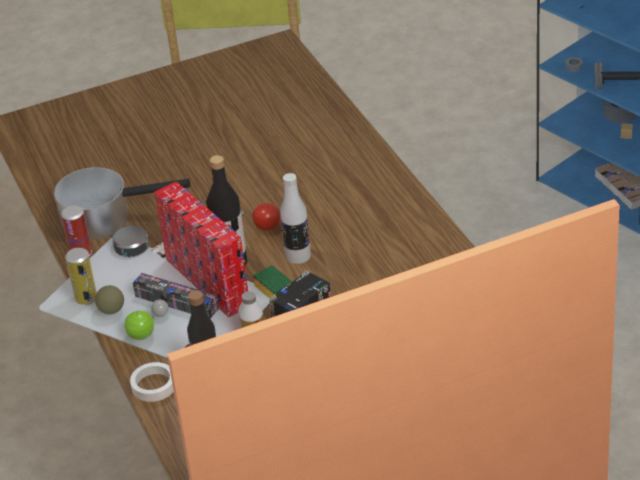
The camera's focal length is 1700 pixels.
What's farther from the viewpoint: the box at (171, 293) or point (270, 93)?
Looks like point (270, 93).
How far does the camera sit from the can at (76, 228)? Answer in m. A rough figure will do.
Its depth is about 4.0 m.
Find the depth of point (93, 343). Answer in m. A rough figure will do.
Close to 5.1 m.
